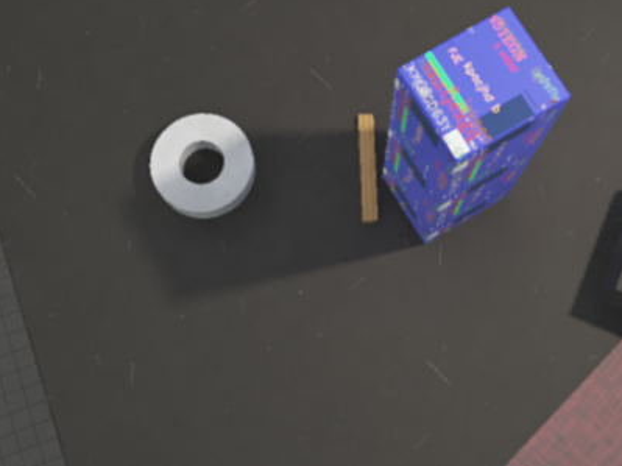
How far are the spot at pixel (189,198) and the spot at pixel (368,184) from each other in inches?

5

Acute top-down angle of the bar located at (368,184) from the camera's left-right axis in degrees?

88

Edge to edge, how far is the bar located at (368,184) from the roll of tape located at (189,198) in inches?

3

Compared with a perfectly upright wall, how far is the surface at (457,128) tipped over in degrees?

90

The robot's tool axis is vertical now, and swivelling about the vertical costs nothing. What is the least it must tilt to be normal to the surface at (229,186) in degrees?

0

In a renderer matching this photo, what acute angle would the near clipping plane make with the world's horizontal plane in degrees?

12

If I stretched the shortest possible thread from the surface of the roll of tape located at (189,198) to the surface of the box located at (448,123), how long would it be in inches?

4

